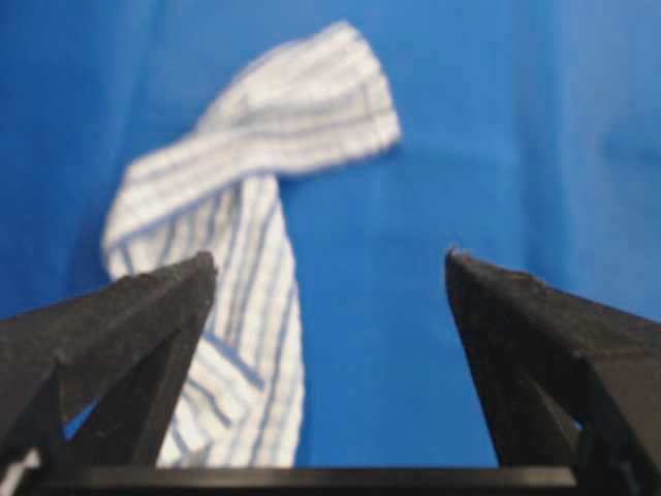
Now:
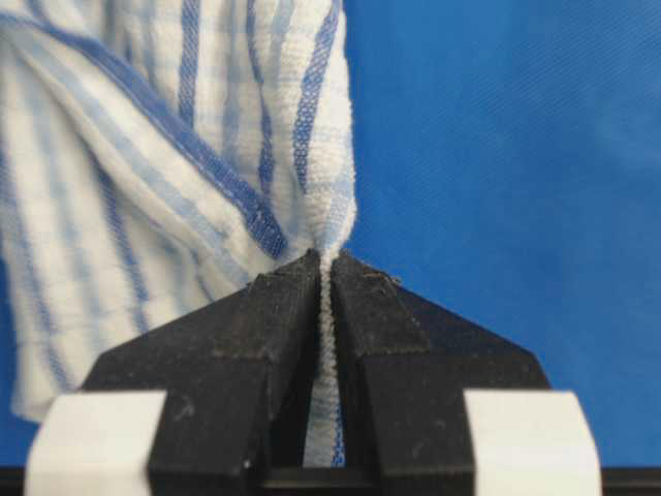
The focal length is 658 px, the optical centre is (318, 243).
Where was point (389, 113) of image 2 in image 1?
[314, 329]
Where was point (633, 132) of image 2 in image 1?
[439, 331]
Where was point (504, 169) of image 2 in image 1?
[374, 354]
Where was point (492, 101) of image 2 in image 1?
[366, 320]
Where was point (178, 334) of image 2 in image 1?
on the gripper
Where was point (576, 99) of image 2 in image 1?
[408, 316]
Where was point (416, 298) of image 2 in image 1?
on the gripper
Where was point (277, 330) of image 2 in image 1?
on the gripper
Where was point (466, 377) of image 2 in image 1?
on the gripper
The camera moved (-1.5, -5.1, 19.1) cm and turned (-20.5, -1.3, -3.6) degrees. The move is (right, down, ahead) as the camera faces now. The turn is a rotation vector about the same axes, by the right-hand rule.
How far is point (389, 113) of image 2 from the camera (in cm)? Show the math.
Same point in image 1: (314, 329)
Lens distortion: small
With the camera's turn undone = (314, 329) rotated by (20.5, 1.3, 3.6) degrees = (331, 91)
Disparity in x = 331 - 389 = -58 px
Pixels from centre = 331 - 318 = 13 px
Depth = (focal length · move right - pixels from centre · move ahead) / disparity = (658 · (-1.5) - 13 · 19.1) / (-58) = (-987 - 248.3) / (-58) = -1235.3 / (-58) = 21.3 cm
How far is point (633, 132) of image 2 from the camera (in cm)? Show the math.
Same point in image 1: (439, 331)
Lens distortion: small
With the camera's turn undone = (439, 331) rotated by (20.5, 1.3, 3.6) degrees = (458, 101)
Disparity in x = 458 - 633 = -175 px
Pixels from centre = 458 - 318 = 140 px
Depth = (focal length · move right - pixels from centre · move ahead) / disparity = (658 · (-1.5) - 140 · 19.1) / (-175) = (-987 - 2674) / (-175) = -3661 / (-175) = 20.9 cm
